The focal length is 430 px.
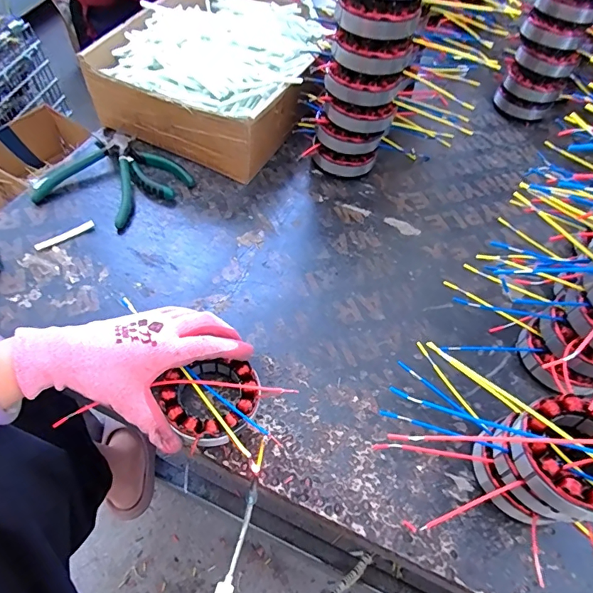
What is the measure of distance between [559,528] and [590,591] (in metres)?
0.046

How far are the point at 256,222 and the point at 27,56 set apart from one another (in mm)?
1104

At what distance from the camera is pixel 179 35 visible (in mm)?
558

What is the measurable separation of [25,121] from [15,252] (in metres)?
0.754

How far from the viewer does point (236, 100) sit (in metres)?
0.547

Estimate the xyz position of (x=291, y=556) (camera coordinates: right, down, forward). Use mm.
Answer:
(-9, 506, 791)

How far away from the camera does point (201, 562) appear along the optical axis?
78.1cm

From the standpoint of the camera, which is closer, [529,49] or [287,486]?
[287,486]

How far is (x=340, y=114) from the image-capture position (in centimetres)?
53.8

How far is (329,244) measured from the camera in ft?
1.720

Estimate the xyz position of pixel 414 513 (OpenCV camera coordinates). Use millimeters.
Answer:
(99, 184, 348)

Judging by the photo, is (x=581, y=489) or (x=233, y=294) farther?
(x=233, y=294)

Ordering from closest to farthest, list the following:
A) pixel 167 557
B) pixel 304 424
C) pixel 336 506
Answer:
1. pixel 336 506
2. pixel 304 424
3. pixel 167 557

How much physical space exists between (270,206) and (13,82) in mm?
1070

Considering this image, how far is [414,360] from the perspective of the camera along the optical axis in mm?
439

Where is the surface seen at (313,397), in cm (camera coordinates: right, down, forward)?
(1.6, 9.8, 40.5)

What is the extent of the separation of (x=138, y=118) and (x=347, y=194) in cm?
28.7

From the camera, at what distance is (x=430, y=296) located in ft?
1.615

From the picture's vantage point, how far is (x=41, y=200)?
1.700 ft

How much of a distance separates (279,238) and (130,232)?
0.577 feet

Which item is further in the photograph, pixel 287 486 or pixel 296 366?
pixel 296 366

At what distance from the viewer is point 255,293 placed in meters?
0.472

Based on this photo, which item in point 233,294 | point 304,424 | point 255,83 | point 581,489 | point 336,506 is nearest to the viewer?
point 581,489
